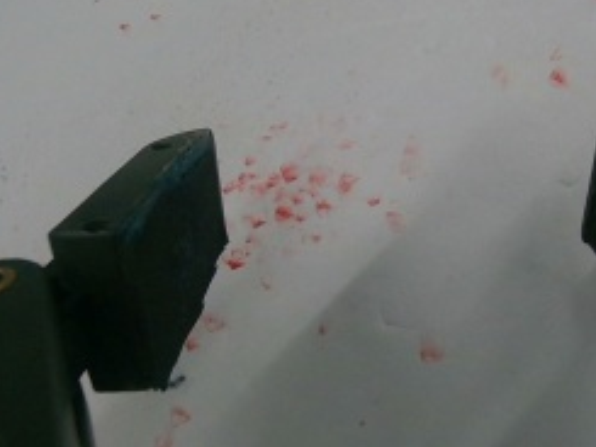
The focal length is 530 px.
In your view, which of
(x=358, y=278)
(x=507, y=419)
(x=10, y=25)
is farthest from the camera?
(x=10, y=25)

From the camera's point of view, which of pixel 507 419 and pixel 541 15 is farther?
pixel 541 15

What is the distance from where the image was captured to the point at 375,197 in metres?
0.128

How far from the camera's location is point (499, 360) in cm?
10.3

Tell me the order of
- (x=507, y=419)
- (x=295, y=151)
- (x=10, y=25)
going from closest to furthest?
(x=507, y=419)
(x=295, y=151)
(x=10, y=25)

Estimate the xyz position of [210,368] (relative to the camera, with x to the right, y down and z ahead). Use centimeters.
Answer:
(-1.9, 3.3, 12.6)

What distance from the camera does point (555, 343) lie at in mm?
100

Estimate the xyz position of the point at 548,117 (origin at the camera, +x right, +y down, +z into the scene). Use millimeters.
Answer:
(61, -26, 120)

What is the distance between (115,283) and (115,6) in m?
0.156

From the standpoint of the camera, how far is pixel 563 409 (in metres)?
0.096

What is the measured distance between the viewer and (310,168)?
13.9 centimetres

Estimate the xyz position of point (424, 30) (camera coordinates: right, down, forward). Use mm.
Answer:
(36, -55, 144)

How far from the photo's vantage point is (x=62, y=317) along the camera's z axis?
7.4 cm

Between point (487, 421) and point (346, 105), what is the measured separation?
0.283 ft

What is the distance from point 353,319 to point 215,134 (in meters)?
0.070

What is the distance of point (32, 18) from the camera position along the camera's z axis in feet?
0.702

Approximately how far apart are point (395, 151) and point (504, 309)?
0.157 feet

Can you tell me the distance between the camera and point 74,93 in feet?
0.609

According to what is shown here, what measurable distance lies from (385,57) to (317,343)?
0.265ft

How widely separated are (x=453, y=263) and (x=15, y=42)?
0.611 ft

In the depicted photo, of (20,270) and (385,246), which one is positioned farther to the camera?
(385,246)

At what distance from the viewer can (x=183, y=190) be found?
9.3 cm

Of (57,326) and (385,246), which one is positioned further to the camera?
(385,246)
